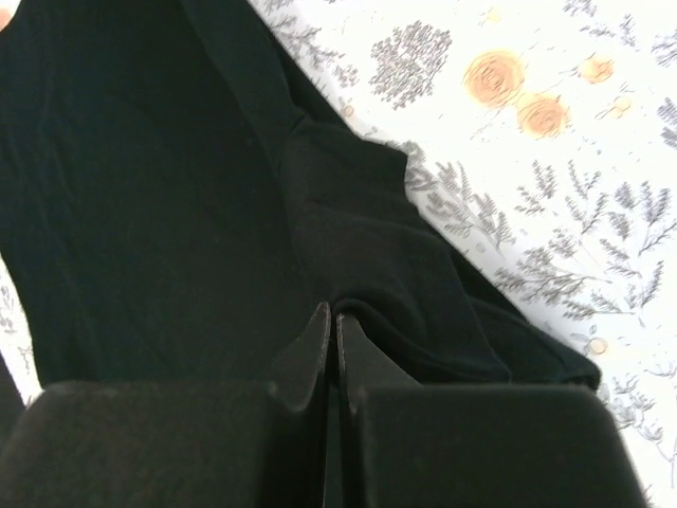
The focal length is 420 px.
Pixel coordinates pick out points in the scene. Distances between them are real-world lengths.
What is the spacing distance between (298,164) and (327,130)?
0.03m

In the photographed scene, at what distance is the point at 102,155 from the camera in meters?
0.40

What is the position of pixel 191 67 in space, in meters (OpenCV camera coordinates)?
(-0.128, -0.167, 0.360)

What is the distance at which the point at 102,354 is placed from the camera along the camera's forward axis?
38.7 cm

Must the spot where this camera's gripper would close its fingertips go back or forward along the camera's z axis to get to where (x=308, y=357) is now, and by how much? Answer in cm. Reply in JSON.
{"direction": "back", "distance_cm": 5.3}

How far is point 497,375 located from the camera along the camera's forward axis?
0.20m

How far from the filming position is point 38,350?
1.379ft

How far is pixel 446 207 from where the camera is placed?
0.27 meters

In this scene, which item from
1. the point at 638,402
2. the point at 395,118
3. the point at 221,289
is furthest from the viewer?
the point at 221,289

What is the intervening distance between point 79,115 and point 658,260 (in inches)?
19.69

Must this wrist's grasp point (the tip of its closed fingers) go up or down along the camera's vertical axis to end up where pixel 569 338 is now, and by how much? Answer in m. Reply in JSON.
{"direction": "down", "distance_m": 0.028}

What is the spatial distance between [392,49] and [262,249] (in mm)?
174

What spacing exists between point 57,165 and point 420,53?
0.38 metres

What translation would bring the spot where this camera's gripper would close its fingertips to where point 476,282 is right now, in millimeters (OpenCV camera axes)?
(88, -5, 111)

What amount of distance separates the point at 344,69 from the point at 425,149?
0.09 metres

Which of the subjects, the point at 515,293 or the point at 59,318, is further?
the point at 59,318

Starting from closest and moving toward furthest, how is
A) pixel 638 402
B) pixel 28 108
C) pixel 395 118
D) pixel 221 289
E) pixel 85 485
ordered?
pixel 85 485 → pixel 638 402 → pixel 395 118 → pixel 221 289 → pixel 28 108

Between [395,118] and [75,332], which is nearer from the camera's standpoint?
[395,118]

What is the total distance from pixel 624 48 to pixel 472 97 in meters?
0.09

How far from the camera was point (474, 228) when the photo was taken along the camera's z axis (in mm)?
267

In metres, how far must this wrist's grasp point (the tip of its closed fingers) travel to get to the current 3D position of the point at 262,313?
0.18

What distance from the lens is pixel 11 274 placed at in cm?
44.8

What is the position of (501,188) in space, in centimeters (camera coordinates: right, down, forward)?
(10.3, -4.4, 26.1)

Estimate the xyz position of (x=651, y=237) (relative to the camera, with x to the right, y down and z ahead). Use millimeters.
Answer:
(175, -12, 230)

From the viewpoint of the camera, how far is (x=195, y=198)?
352 mm

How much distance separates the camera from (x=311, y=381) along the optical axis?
0.267ft
